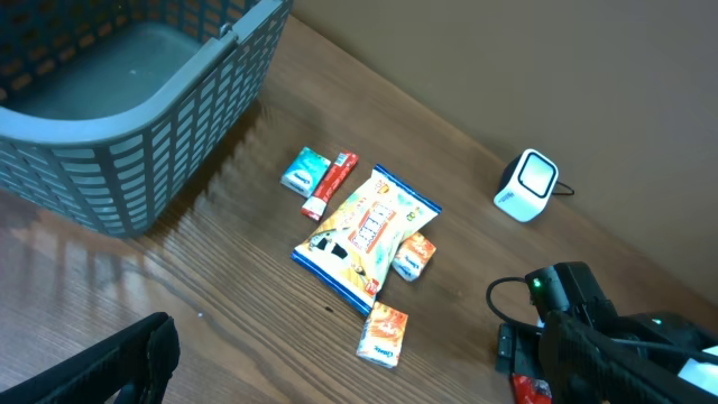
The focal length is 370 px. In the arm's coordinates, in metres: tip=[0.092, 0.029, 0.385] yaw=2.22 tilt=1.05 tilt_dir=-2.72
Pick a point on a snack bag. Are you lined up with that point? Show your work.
Snack bag: at (348, 251)
Going straight down, the gripper lands at: (228, 400)
Offset right in the picture: about 0.131 m
Offset up in the picture: about 0.198 m
Picture right, in the arm's axes = (cos(yaw), sin(yaw)) = (cos(2.22), sin(2.22)) = (-0.605, 0.797)
Picture up, in the arm's axes = (-sin(yaw), cos(yaw)) = (-0.797, -0.605)
Move = offset right * picture right + offset up * picture up = 0.131 * (-0.605, 0.797) + 0.198 * (-0.797, -0.605) = (-0.237, -0.015) m
Target = tip + move = (0.092, 0.029) + (-0.237, -0.015) = (-0.145, 0.014) m
Length of the move = sqrt((-0.237)^2 + (-0.015)^2) = 0.237 m
Lined up (within 0.02 m)? 0.237 >= 0.02, so no
